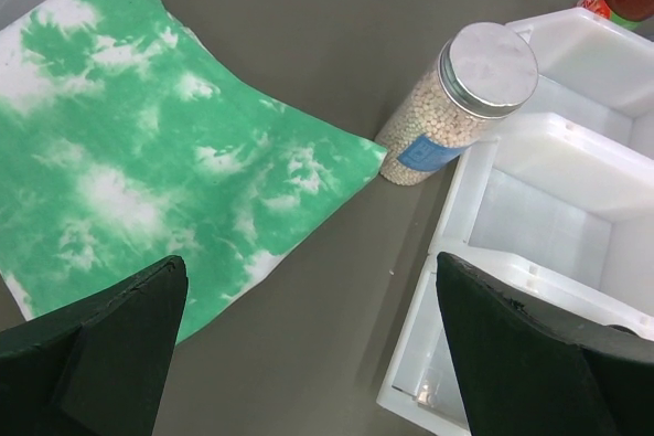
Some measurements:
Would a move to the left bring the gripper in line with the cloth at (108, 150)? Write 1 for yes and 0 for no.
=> 1
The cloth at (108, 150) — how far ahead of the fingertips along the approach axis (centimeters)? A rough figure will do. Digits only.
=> 16
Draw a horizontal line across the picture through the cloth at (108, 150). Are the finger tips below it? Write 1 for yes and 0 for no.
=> 1
